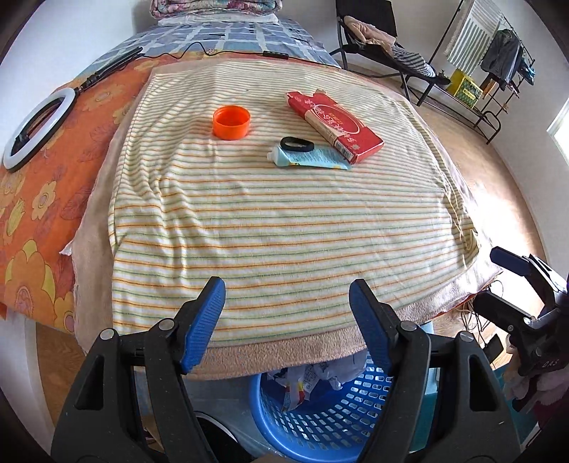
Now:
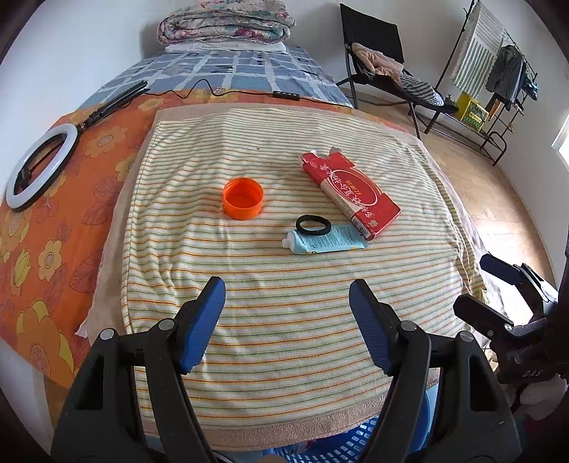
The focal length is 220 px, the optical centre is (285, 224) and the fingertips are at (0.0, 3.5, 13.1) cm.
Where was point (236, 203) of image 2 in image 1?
[225, 123]
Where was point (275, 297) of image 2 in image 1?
[259, 201]
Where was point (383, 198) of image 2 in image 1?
[365, 130]
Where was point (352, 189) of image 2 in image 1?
[335, 120]
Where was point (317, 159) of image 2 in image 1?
[302, 95]
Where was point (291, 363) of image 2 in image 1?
[275, 269]
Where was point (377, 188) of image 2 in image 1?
[359, 122]
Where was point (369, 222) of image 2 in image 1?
[351, 145]
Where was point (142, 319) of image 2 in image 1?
[127, 226]
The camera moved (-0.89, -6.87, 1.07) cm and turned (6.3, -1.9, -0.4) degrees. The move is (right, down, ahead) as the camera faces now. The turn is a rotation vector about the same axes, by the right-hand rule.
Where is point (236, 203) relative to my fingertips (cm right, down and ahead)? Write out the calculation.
In image 1: (225, 123)
Lens distortion: too large to triangulate
Depth by eye: about 25.4 cm
Right of the camera = (x - centre x) * depth / focal length = (236 - 285) * 25.4 / 220 = -5.7 cm
Down from the camera = (y - centre y) * depth / focal length = (203 - 224) * 25.4 / 220 = -2.4 cm
From the fingertips = (right, down, depth) - fingertips = (-5.7, -2.4, 25.4) - (0.0, 3.5, 13.1) = (-5.7, -5.9, 12.3) cm
Between the fingers? no
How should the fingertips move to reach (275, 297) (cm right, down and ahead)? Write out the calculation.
In image 1: (259, 201)
Lens distortion: small
Corrected for the turn = (259, 201) rotated by (-6.3, 1.9, 0.4) degrees = (267, 225)
Shift in y = 225 - 297 = -72 px
Pixels from centre = 225 - 224 = 1 px
Depth = (focal length * move down - pixels from centre * move ahead) / shift = (220 * (-6.87) - 1 * 1.07) / (-72) = (-1511.4 - 1.07) / (-72) = -1512.47 / (-72) = 21.0 cm
Right of the camera: about -1.0 cm
Down from the camera: about 7.3 cm
From the fingertips = (right, down, depth) - fingertips = (-1.0, 7.3, 21.0) - (0.0, 3.5, 13.1) = (-1.0, 3.8, 7.9) cm
Between the fingers? no
